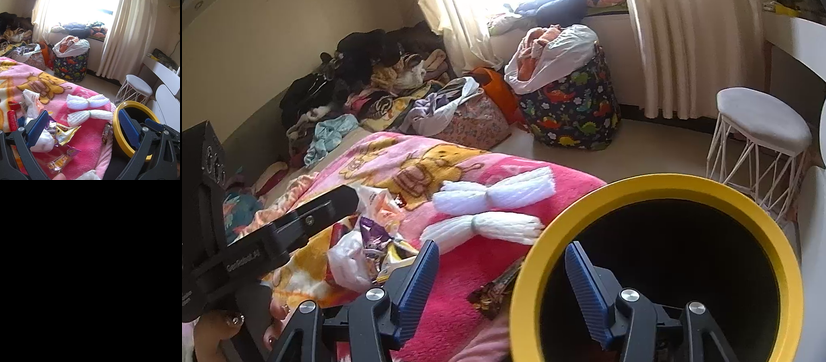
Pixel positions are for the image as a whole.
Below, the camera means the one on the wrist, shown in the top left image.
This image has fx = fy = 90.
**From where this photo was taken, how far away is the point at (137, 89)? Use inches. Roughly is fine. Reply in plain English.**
The camera sees the point at (137, 89) at a depth of 29 inches.

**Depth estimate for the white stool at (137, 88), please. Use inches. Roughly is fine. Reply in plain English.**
As far as I can tell, the white stool at (137, 88) is 29 inches from the camera.

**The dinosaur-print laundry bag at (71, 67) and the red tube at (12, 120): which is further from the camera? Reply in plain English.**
Of the dinosaur-print laundry bag at (71, 67) and the red tube at (12, 120), the one sitting further away is the dinosaur-print laundry bag.

